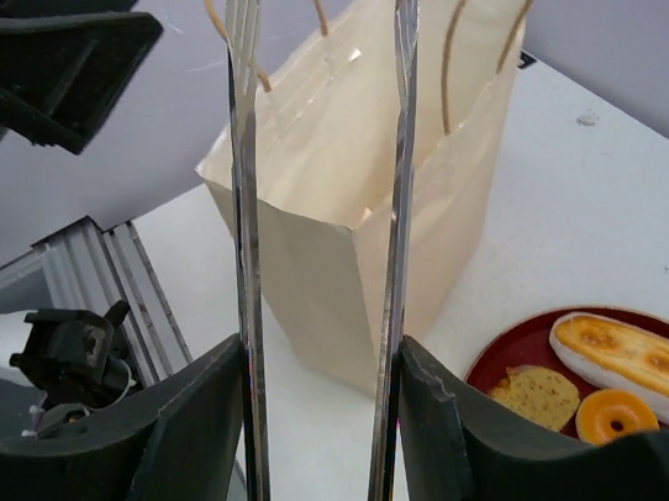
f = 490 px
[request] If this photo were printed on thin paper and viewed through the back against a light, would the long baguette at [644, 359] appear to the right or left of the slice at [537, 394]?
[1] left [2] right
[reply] 1
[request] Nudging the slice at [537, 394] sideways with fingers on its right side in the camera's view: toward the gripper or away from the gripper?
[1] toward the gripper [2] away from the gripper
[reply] 1
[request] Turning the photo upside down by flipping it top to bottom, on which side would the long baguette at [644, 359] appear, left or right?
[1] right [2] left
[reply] 1
